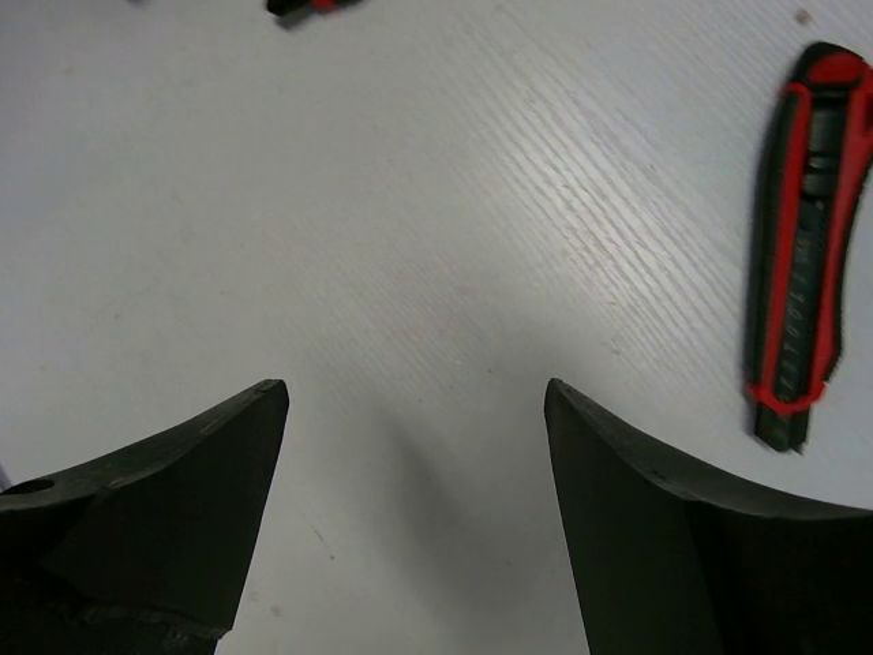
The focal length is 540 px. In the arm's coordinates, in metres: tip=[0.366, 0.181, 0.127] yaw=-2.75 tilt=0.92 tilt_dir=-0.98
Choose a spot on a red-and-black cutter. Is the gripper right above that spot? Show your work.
Red-and-black cutter: pixel (816, 157)
Where the gripper would land: (481, 371)
Gap right in the picture ≈ 0.134 m
Gap up in the picture ≈ 0.086 m
Picture right, in the arm's axes = (cos(yaw), sin(yaw)) = (cos(-2.75), sin(-2.75)) = (-0.924, -0.382)
Picture up, in the arm's axes = (-sin(yaw), cos(yaw)) = (0.382, -0.924)
Move = gap right × picture right + gap up × picture up = 0.134 × (-0.924, -0.382) + 0.086 × (0.382, -0.924) = (-0.091, -0.131) m
Goal = tip + move = (0.366, 0.181) + (-0.091, -0.131) = (0.275, 0.050) m
Length of the move = √((-0.091)² + (-0.131)²) = 0.160 m
Lined up (within 0.02 m)? 0.160 ≥ 0.02, so no
